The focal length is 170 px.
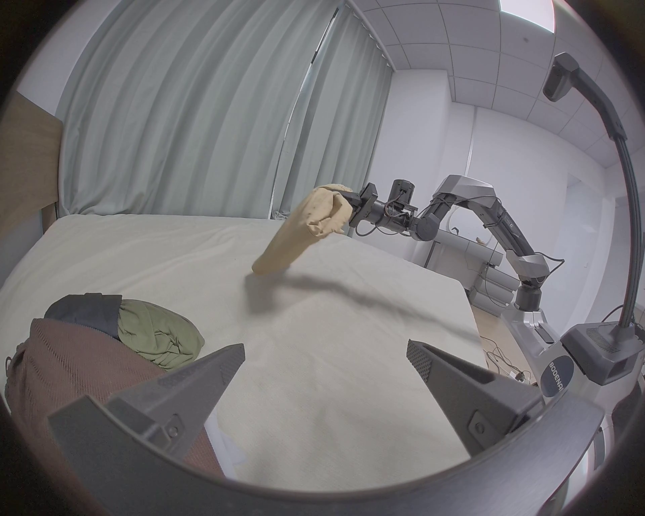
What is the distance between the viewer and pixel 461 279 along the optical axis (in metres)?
2.187

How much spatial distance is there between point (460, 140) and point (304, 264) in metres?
3.130

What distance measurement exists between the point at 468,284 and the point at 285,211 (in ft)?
8.945

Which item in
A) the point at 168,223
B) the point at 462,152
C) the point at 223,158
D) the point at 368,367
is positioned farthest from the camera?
the point at 462,152

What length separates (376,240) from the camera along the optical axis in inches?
89.74

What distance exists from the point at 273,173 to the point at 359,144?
117.8 cm

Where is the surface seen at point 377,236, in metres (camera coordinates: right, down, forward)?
(0.730, -0.294, 2.255)

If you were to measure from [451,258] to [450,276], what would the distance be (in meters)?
0.272

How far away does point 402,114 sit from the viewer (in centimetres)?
177.0

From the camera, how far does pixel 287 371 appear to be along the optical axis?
22.2cm

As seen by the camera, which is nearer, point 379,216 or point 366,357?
point 366,357

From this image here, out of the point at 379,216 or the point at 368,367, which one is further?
the point at 379,216

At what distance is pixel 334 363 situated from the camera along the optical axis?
0.260 meters

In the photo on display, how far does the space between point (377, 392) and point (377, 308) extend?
10.27 inches

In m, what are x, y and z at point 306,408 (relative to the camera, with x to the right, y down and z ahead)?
(-0.020, 0.189, 0.176)

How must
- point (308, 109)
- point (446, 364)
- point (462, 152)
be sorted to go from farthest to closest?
point (462, 152) > point (308, 109) > point (446, 364)

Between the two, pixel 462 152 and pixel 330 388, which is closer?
pixel 330 388

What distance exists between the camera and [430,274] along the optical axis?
1.010 m

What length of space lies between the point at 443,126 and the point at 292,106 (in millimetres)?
2070

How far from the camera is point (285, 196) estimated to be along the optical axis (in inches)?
57.48

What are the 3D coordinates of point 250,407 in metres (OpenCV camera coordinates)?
(-0.085, 0.177, 0.157)

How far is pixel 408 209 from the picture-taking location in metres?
0.392

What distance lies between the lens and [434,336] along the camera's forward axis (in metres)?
0.382
